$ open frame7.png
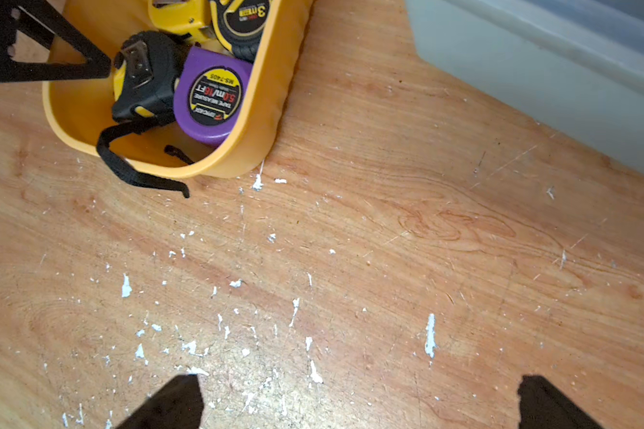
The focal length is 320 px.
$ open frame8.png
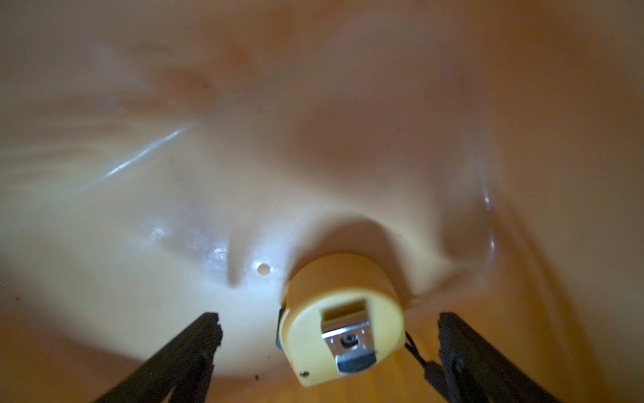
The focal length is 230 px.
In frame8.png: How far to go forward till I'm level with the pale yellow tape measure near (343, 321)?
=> around 0.2 inches
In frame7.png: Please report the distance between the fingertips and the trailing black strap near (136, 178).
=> around 8.3 inches
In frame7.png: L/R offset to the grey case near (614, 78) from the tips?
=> 4.1 inches to the right
